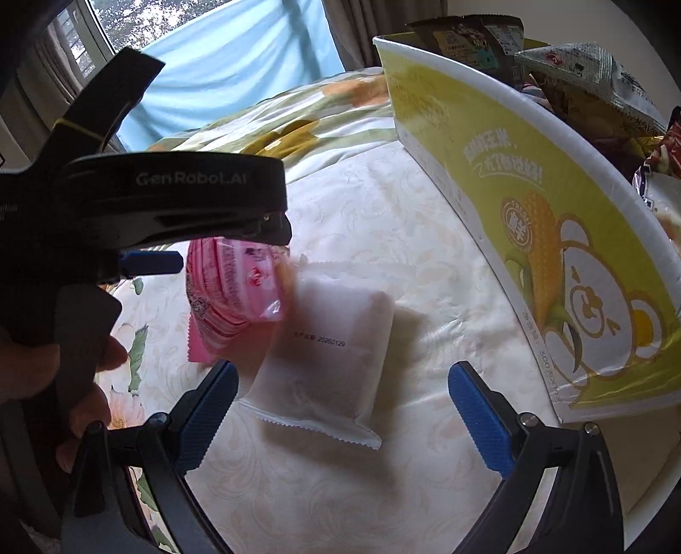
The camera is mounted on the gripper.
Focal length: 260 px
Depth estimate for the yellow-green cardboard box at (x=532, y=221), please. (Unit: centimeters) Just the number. 9.1
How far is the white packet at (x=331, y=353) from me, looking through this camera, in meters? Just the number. 0.123
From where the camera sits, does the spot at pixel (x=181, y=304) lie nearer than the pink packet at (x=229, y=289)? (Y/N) N
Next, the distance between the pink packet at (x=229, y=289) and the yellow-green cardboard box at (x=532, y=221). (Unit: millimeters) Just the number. 151
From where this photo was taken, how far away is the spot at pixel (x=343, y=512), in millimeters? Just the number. 105
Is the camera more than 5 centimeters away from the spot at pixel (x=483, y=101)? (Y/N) Y
